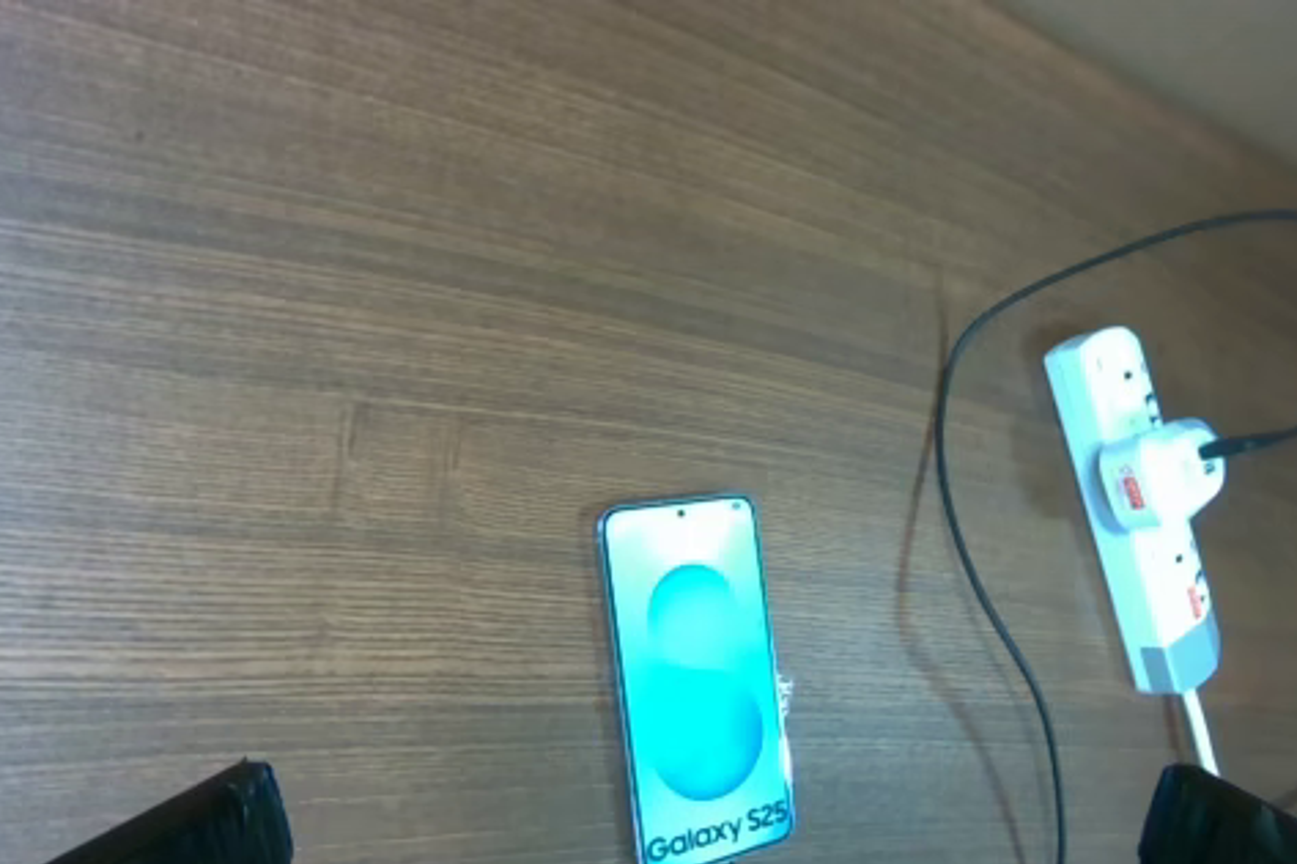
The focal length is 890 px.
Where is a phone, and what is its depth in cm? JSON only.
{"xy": [703, 717], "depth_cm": 36.0}
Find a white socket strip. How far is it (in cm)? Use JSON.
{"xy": [1098, 371], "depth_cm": 48.2}
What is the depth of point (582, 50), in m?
0.370
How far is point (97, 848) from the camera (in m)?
0.071
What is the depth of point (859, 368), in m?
0.429
